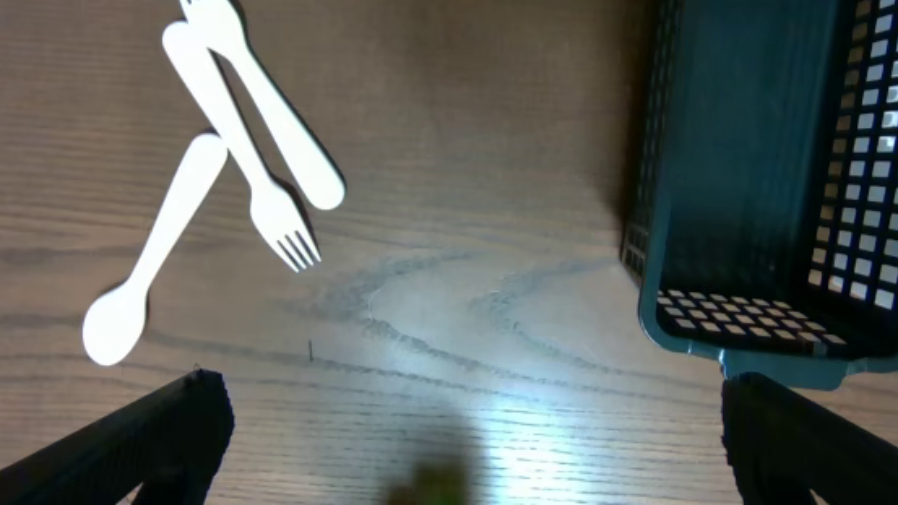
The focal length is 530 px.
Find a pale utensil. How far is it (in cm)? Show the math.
Position in the image: (116, 317)
Edges: (92, 360), (219, 138)
Apparent span = √((219 - 92)² + (360 - 138)²) = 256 px
True span ≈ 16.1 cm
Depth = focal length × true span / apparent span = 530 × 16.1 / 256 = 33.3 cm
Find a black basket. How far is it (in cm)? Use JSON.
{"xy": [819, 31], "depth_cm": 30.0}
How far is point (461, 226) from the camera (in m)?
0.32
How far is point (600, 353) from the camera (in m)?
0.32
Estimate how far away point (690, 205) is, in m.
0.31
